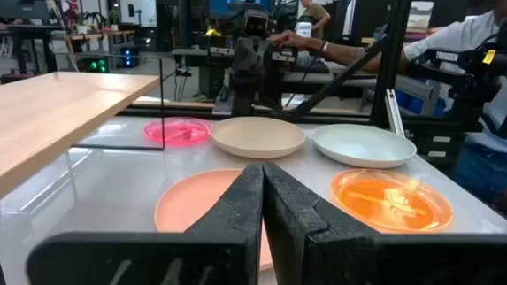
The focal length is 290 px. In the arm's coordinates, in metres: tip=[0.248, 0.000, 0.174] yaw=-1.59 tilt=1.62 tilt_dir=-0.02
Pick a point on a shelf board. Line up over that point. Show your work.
Shelf board: pixel (30, 118)
Going straight down, the gripper lands: below the picture
Offset right in the picture ≈ -0.226 m
Offset up in the picture ≈ 0.188 m
Picture right, in the arm's axes = (cos(yaw), sin(yaw)) = (cos(-1.59), sin(-1.59)) = (-0.019, -1.000)
Picture up, in the arm's axes = (-sin(yaw), cos(yaw)) = (1.000, -0.019)
Move = offset right × picture right + offset up × picture up = -0.226 × (-0.019, -1.000) + 0.188 × (1.000, -0.019) = (0.192, 0.222) m
Target = tip + move = (0.248, 0.000) + (0.192, 0.222) = (0.440, 0.222) m
Distance to move = √(0.192² + 0.222²) = 0.294 m
Lined up to begin with (within 0.02 m)? 0.294 ≥ 0.02, so no
